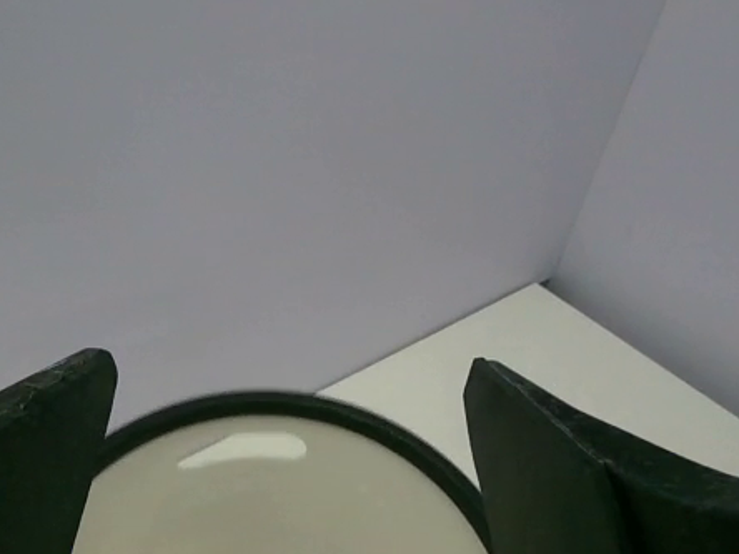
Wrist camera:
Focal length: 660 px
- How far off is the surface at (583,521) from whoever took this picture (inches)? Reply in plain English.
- Somewhere near 3.5 inches.
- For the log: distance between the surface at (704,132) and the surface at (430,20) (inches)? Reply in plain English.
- Around 14.3 inches.
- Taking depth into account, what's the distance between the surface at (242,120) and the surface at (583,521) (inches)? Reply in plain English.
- I get 14.1 inches.
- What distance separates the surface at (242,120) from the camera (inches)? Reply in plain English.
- 15.9 inches from the camera.
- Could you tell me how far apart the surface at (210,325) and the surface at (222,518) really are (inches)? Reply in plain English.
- roughly 7.7 inches
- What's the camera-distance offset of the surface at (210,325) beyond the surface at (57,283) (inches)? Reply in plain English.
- About 4.3 inches.
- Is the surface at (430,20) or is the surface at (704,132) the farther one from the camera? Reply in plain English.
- I think the surface at (704,132).
